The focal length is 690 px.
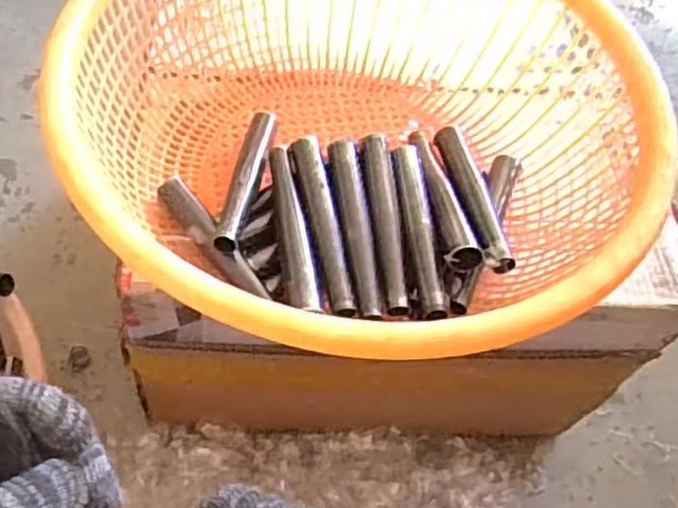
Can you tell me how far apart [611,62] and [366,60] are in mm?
214

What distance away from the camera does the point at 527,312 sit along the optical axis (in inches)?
14.57

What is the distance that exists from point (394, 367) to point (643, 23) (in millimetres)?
812

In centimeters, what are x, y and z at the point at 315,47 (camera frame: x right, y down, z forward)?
(-2.3, -19.0, 63.7)

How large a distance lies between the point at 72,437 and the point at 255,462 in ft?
1.495

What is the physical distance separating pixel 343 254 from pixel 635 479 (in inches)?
19.41

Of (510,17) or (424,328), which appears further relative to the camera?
(510,17)

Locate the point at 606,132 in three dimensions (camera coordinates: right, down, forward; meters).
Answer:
(0.189, -0.087, 0.518)

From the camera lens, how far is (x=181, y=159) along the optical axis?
1.824ft

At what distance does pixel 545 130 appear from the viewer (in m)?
0.570

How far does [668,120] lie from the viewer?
1.534ft

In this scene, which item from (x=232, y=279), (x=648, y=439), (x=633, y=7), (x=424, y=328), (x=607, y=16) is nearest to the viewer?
(x=424, y=328)

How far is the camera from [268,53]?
0.626 meters

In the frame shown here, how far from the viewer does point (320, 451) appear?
0.697 m

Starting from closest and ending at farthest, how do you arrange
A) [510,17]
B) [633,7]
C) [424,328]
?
[424,328], [510,17], [633,7]

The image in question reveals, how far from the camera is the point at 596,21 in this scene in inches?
20.89

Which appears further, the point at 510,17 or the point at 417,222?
the point at 510,17

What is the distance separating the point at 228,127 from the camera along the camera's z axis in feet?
1.916

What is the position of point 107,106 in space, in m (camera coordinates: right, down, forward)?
(-0.169, -0.108, 0.490)

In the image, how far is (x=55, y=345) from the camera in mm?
761

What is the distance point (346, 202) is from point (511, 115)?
7.21 inches

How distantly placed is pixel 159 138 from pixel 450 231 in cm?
24.4
